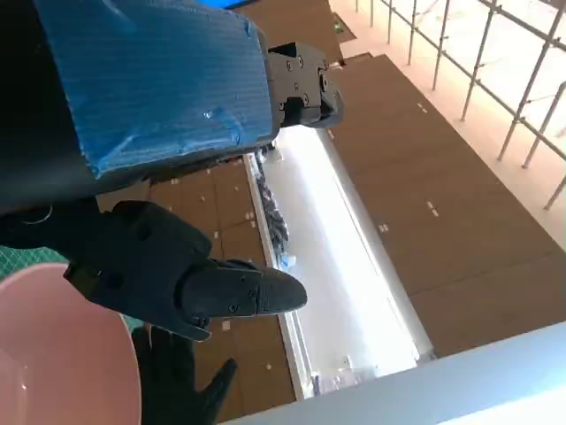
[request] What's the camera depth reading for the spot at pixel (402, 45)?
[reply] Looks like 3.67 m.
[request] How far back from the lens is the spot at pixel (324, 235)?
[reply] Somewhere near 2.42 m.
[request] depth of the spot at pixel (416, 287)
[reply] Its depth is about 1.82 m.
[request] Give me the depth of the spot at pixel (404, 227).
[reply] Approximately 2.06 m.
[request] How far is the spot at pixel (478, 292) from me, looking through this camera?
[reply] The spot at pixel (478, 292) sits about 1.72 m away.
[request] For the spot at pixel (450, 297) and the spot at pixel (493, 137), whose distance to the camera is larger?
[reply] The spot at pixel (493, 137) is further.
